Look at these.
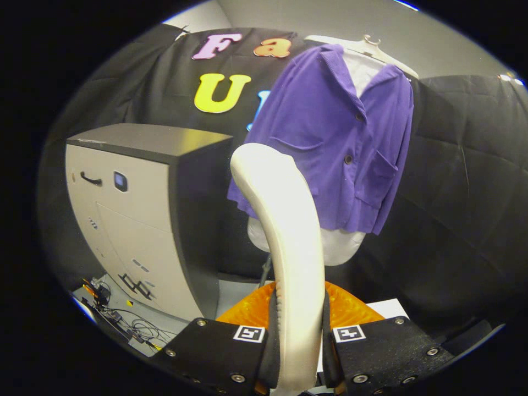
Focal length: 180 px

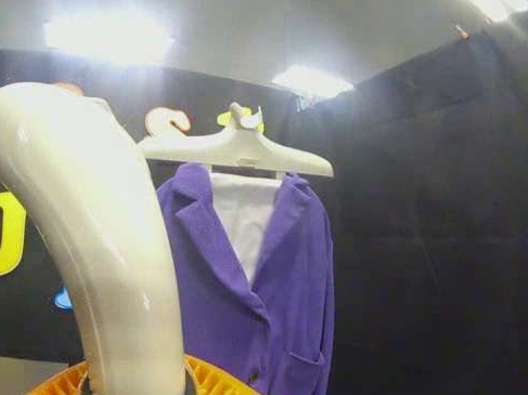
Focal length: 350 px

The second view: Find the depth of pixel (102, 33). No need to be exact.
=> 235cm
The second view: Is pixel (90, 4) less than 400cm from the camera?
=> yes
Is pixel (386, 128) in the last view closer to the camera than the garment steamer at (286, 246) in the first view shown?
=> no
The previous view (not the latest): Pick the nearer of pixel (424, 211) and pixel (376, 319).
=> pixel (376, 319)
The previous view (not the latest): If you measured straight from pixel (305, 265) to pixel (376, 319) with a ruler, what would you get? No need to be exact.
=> 6cm
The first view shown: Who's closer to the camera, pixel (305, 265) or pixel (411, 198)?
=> pixel (305, 265)
